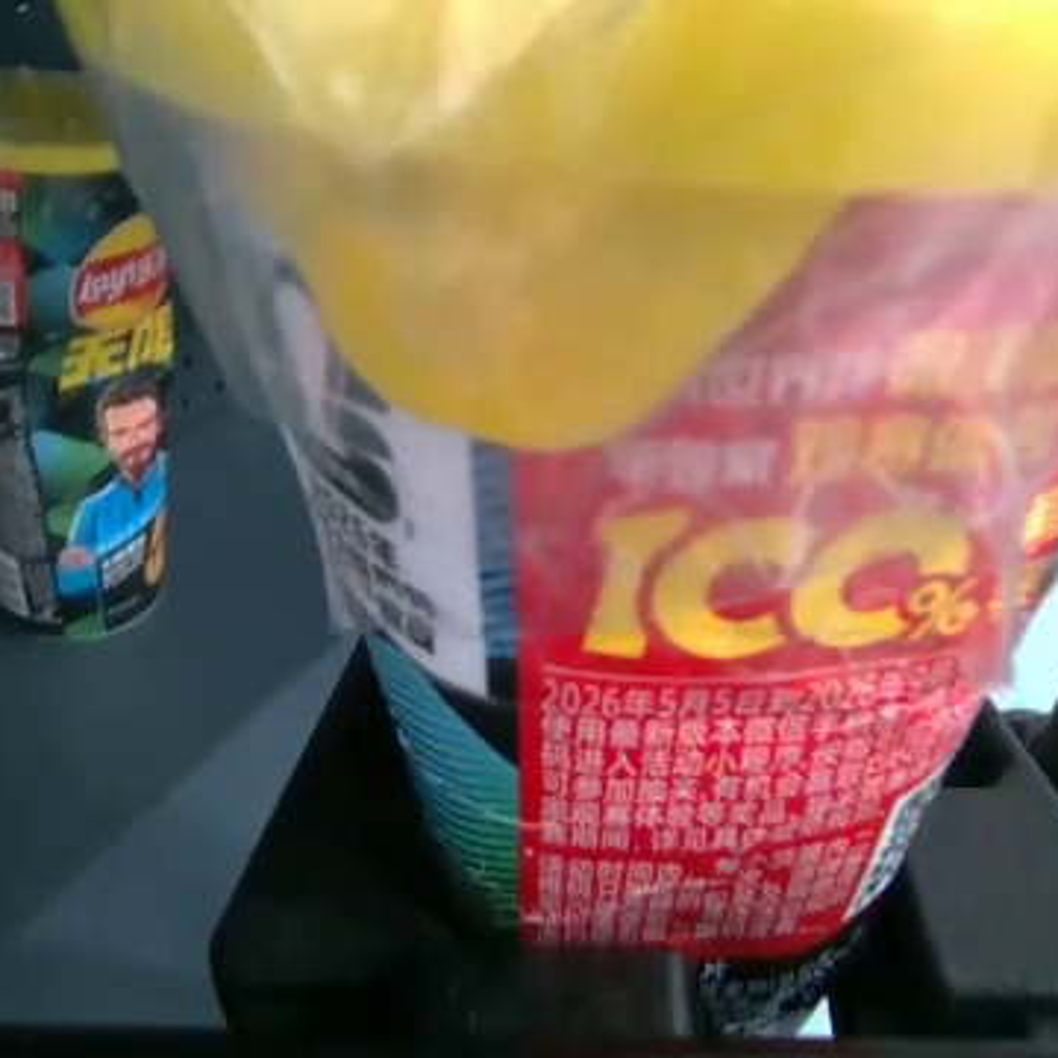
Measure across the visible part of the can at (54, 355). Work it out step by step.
Actual size ≈ 20.4 cm
Edges: (17, 69), (90, 634)
Size in the image = √((90 - 17)² + (634 - 69)²) = 570 px
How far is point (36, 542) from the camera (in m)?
0.353
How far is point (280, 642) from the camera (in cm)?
41.5
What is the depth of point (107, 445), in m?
0.343
